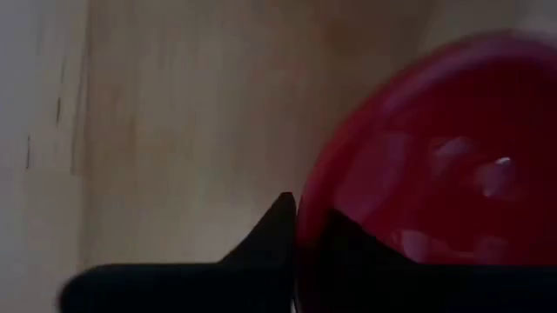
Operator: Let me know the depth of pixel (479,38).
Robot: around 12.3 centimetres
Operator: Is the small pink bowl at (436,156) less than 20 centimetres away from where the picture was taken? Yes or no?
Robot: yes
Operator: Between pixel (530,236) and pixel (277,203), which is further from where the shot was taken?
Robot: pixel (530,236)
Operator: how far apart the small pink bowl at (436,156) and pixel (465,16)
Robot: around 6.5 centimetres
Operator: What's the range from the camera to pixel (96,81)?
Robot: around 11.4 centimetres
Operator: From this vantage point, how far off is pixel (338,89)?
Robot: around 12.5 centimetres
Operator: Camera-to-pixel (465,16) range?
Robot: around 12.3 centimetres
